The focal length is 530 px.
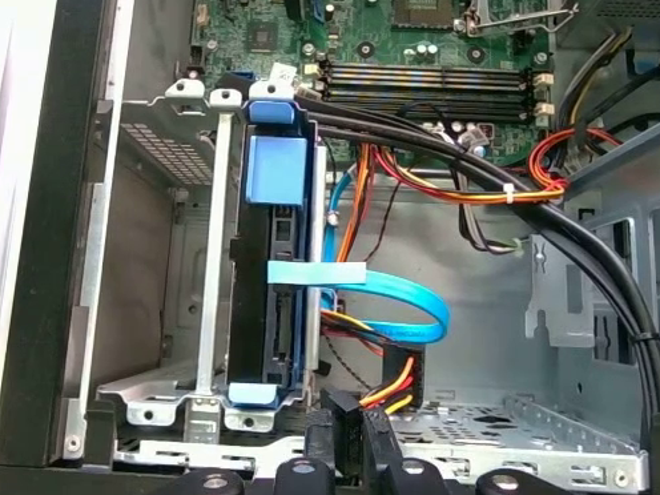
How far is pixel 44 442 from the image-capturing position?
172mm

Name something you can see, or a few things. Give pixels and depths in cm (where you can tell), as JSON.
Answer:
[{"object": "blue flat cable", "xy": [389, 294]}, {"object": "disk", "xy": [276, 285], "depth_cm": 19.7}]

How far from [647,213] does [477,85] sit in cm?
14.6

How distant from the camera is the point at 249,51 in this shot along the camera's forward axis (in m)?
0.353

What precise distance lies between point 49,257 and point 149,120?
0.246 feet

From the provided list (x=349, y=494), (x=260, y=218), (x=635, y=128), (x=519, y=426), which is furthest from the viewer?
(x=635, y=128)

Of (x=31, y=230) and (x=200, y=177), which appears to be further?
(x=200, y=177)

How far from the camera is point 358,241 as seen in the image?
1.170 ft

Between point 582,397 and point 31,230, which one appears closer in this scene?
point 31,230

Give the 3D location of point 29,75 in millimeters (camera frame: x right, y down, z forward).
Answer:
(-218, -125, 369)

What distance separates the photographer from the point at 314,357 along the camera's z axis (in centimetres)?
20.4

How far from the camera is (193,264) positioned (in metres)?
0.350

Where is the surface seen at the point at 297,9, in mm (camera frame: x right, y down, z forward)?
(-20, -147, 319)

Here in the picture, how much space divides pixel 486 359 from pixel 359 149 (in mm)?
162

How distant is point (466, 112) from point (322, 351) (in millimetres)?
182

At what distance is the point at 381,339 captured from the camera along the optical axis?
232 millimetres

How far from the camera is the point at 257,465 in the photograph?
172mm

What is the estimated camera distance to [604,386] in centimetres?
27.9
